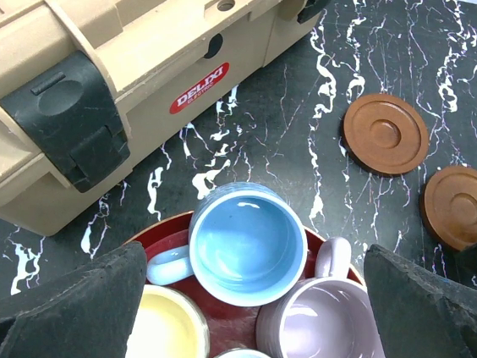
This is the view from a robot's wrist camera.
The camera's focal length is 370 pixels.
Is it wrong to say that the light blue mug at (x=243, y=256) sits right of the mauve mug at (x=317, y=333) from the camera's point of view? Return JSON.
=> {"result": "yes"}
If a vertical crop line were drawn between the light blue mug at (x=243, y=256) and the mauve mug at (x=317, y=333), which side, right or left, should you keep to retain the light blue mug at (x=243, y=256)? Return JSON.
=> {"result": "left"}
